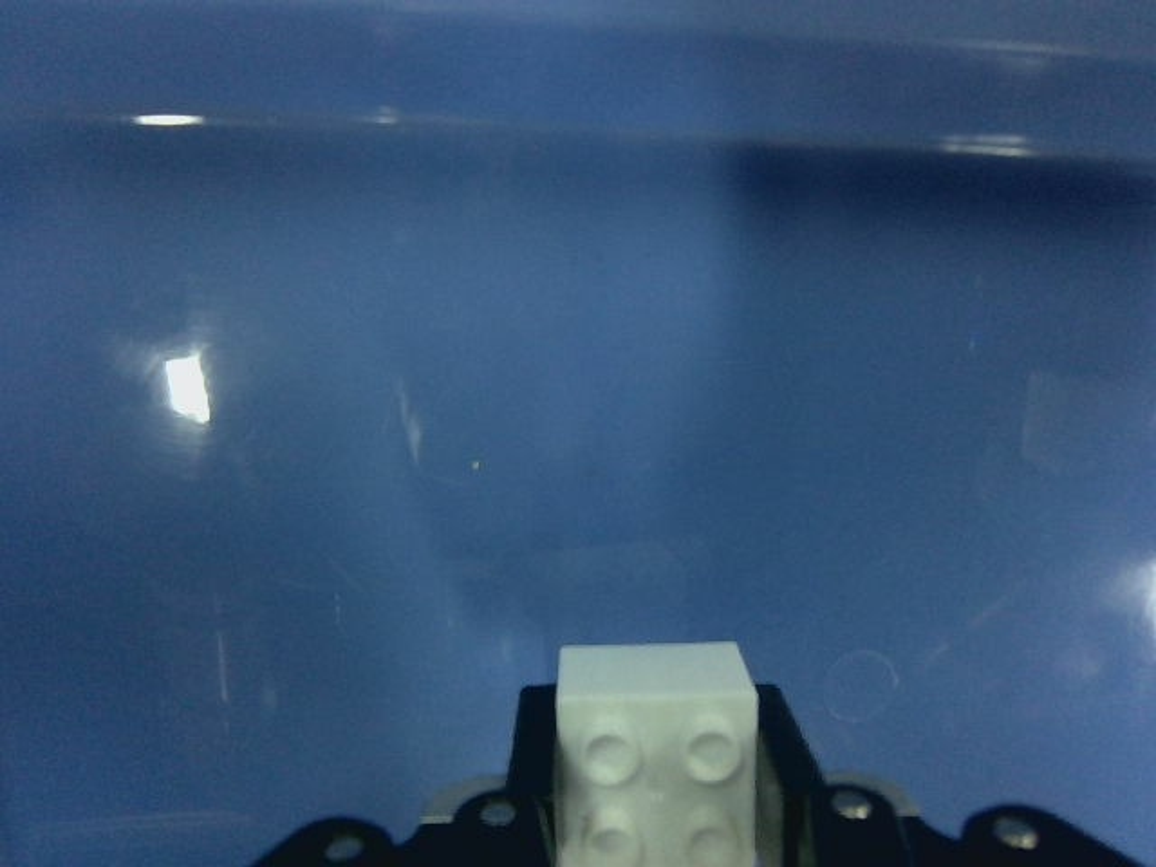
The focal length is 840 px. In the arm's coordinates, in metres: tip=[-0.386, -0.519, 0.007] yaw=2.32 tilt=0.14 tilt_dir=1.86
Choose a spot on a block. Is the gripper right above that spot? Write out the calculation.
Block: at (656, 717)
Where the gripper would land: (647, 737)
Offset right in the image: about -0.003 m
Offset up in the image: about 0.017 m
Image right, in the arm's axes = (cos(yaw), sin(yaw)) = (cos(2.32), sin(2.32)) = (-0.681, 0.732)
Image up, in the arm's axes = (-sin(yaw), cos(yaw)) = (-0.732, -0.681)
Move = offset right * image right + offset up * image up = -0.003 * (-0.681, 0.732) + 0.017 * (-0.732, -0.681) = (-0.010, -0.014) m
New position = tip + move = (-0.386, -0.519) + (-0.010, -0.014) = (-0.396, -0.533) m
Length of the move = sqrt((-0.010)^2 + (-0.014)^2) = 0.017 m
Lined up (within 0.02 m)? 0.017 < 0.02, so yes
